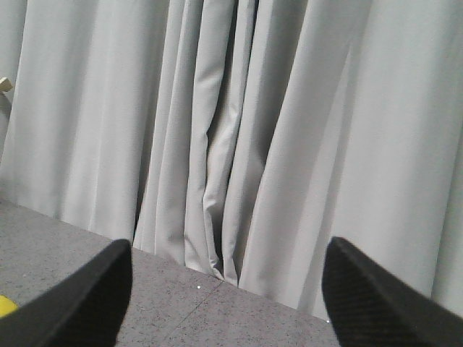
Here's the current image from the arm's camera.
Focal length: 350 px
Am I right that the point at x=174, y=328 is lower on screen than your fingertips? yes
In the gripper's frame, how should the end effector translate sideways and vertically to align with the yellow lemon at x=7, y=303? left 218mm; down 176mm
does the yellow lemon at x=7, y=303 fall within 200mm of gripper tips no
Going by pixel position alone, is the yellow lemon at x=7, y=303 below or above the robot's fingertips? below
